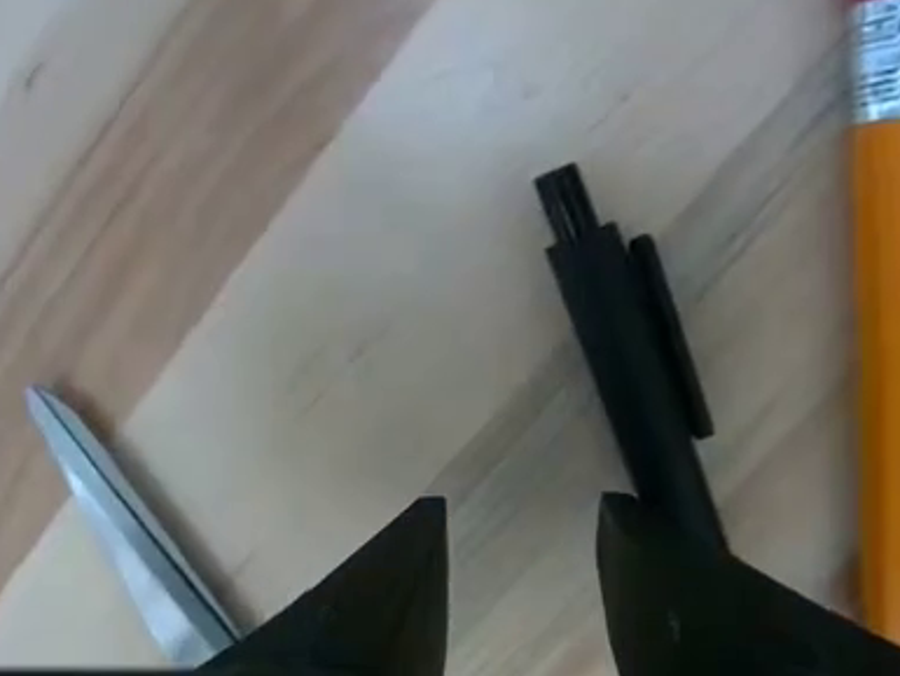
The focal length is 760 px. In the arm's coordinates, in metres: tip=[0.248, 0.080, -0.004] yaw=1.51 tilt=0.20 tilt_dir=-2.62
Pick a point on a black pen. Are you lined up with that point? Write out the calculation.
Black pen: at (632, 354)
Going straight down, the gripper lands at: (531, 522)
Error right in the picture ≈ 0.013 m
Error up in the picture ≈ 0.026 m
Picture right, in the arm's axes = (cos(yaw), sin(yaw)) = (cos(1.51), sin(1.51)) = (0.061, 0.998)
Picture up, in the arm's axes = (-sin(yaw), cos(yaw)) = (-0.998, 0.061)
Move = error right × picture right + error up × picture up = 0.013 × (0.061, 0.998) + 0.026 × (-0.998, 0.061) = (-0.025, 0.015) m
New position = tip + move = (0.248, 0.080) + (-0.025, 0.015) = (0.223, 0.095) m
Length of the move = √((-0.025)² + 0.015²) = 0.029 m
Lined up (within 0.02 m)? 0.029 ≥ 0.02, so no
